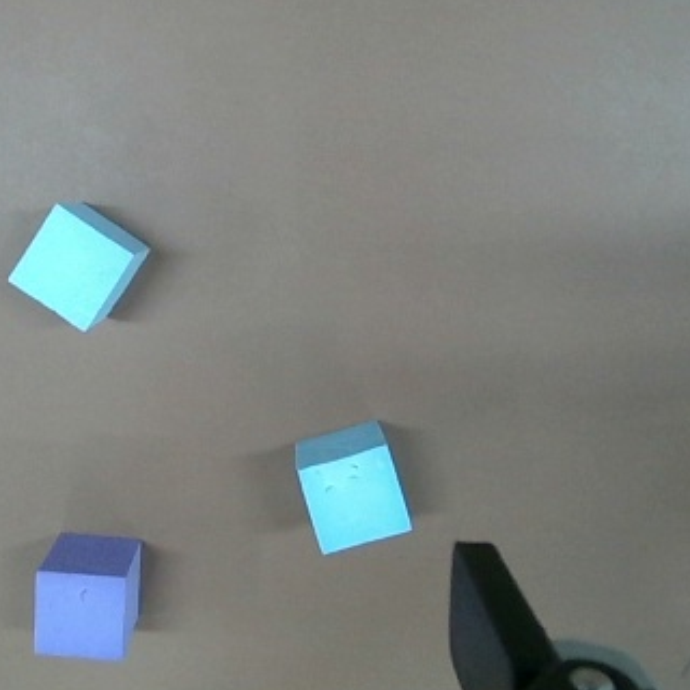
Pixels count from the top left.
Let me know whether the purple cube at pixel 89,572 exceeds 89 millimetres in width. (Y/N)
N
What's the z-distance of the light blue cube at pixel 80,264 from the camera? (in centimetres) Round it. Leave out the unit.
53
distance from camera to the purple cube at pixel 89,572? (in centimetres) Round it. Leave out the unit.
55
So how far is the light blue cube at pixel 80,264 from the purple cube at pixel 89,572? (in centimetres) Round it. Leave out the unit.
21
